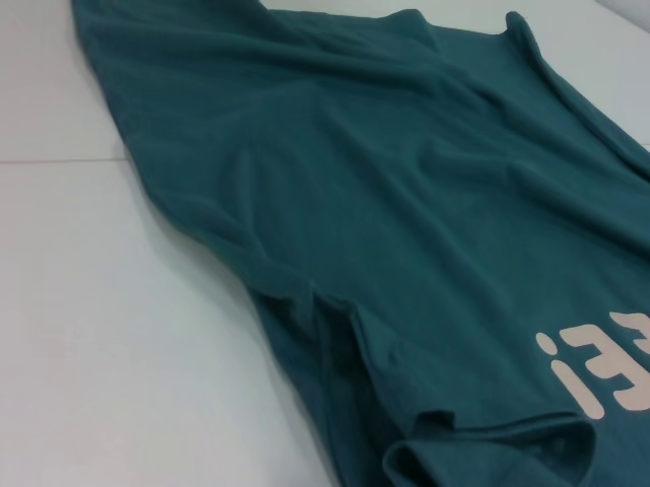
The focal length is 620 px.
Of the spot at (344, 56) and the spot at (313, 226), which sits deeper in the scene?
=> the spot at (344, 56)
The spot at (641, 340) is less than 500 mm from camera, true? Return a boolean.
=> true
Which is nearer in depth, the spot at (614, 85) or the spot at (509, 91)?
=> the spot at (509, 91)
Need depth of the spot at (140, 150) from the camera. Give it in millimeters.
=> 364 mm
